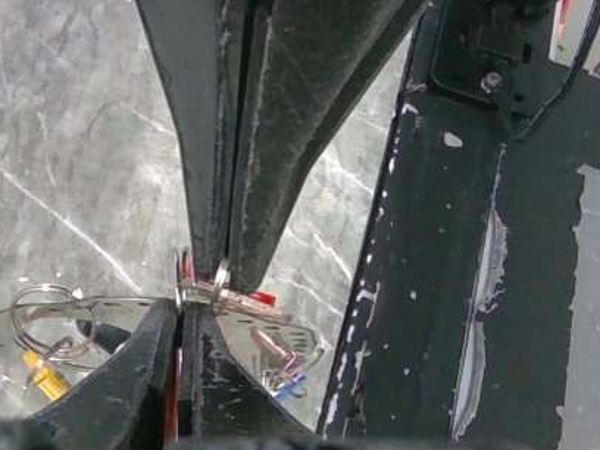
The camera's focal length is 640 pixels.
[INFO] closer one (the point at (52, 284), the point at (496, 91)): The point at (52, 284)
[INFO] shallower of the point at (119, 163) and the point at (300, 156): The point at (300, 156)
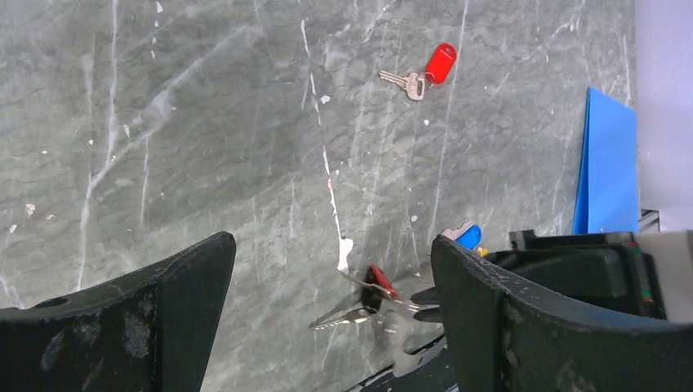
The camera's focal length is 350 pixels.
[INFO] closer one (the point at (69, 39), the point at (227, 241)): The point at (227, 241)
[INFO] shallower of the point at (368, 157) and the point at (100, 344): The point at (100, 344)
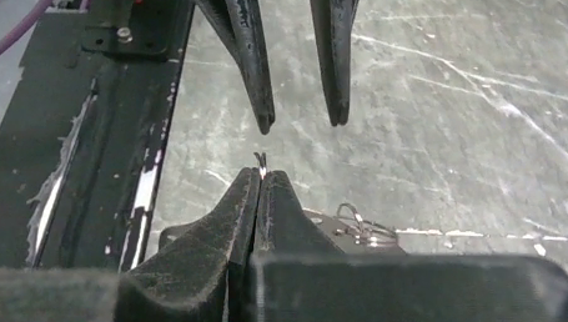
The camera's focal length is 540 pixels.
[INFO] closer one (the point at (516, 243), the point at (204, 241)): The point at (204, 241)
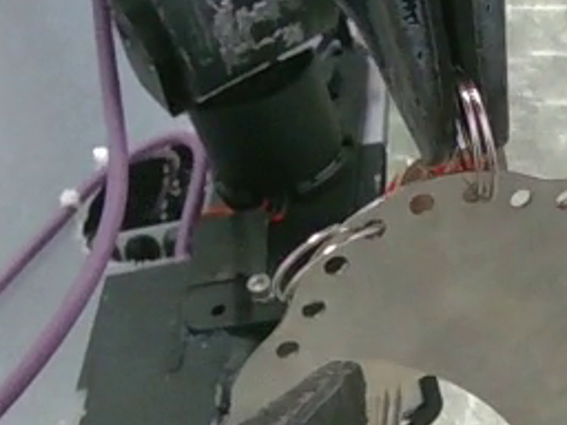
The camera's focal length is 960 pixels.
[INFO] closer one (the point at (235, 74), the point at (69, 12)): The point at (235, 74)
